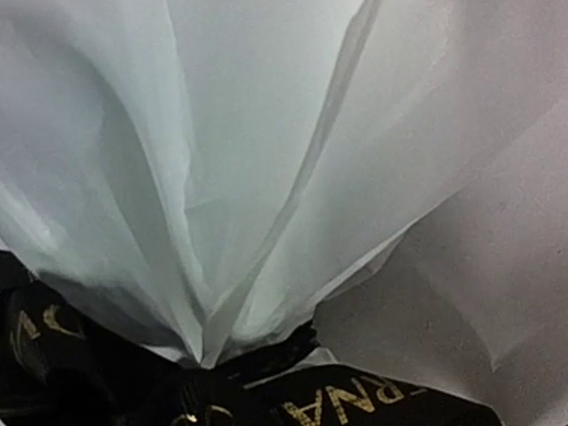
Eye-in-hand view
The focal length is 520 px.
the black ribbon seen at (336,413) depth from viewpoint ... 103 mm
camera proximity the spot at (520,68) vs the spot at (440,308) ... the spot at (520,68)
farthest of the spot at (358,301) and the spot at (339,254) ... the spot at (358,301)
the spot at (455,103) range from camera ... 116 mm
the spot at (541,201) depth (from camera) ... 113 mm
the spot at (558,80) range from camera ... 104 mm
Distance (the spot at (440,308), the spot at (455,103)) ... 52 mm
